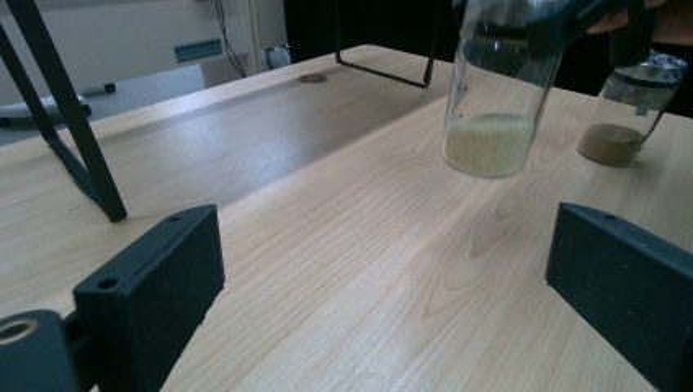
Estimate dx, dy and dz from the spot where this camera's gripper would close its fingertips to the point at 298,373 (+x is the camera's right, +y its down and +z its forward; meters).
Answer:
(-0.042, 0.113, 0.129)

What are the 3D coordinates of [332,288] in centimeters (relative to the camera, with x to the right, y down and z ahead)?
(-1.2, 7.8, 30.4)

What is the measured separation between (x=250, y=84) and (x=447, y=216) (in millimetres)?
510

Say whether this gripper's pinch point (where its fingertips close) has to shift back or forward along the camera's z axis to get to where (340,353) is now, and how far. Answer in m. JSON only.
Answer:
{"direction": "forward", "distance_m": 0.143}

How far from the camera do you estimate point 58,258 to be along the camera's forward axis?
12.60 inches

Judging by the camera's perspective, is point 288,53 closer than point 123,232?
No

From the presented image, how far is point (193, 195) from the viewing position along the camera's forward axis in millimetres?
405

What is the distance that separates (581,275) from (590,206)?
0.391m

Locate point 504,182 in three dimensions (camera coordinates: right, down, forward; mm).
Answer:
(198, -19, 446)

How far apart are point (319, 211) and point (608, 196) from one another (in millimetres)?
349

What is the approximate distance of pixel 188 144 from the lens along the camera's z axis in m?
0.506

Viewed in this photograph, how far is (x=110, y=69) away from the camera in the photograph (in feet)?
4.738

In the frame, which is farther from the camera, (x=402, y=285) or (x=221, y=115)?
(x=221, y=115)

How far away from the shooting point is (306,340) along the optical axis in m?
0.264

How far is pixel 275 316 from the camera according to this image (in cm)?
28.0

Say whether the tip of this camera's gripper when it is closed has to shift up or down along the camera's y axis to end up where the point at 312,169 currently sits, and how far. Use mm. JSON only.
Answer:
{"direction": "up", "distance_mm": 43}

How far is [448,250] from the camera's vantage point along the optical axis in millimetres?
345

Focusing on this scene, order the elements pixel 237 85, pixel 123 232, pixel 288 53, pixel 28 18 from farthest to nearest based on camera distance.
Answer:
pixel 288 53 > pixel 237 85 > pixel 123 232 > pixel 28 18

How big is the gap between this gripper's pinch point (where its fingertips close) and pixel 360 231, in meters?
0.252

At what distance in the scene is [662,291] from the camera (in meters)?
0.071

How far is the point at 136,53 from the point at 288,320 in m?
1.633

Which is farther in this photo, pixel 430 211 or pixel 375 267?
pixel 430 211

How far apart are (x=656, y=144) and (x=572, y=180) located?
21.3 centimetres

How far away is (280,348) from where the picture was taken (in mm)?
257

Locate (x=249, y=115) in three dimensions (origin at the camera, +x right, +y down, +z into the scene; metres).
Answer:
(-0.161, -0.136, 0.591)

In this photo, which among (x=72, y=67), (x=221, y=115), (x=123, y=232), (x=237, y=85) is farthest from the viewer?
(x=72, y=67)

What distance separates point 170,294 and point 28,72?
1.698 m
